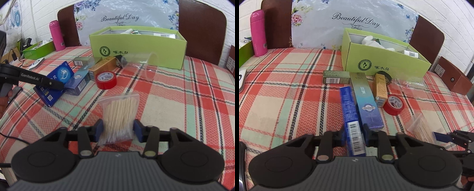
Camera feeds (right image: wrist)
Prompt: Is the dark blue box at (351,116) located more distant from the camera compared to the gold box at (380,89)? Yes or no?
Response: No.

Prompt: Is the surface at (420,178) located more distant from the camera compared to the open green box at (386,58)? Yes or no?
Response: No.

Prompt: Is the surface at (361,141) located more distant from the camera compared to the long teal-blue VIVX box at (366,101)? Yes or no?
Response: No.

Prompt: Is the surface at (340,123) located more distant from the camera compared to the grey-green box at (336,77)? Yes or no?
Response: No.

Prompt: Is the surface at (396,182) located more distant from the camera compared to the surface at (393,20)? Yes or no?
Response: No.

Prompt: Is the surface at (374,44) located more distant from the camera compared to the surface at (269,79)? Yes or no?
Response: Yes.

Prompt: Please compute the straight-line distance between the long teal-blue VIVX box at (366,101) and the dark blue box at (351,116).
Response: Taking depth into account, the long teal-blue VIVX box at (366,101) and the dark blue box at (351,116) are 0.065 m apart.

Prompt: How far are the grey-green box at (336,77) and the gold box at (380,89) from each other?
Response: In the real scene, the grey-green box at (336,77) and the gold box at (380,89) are separated by 0.100 m, point to point.

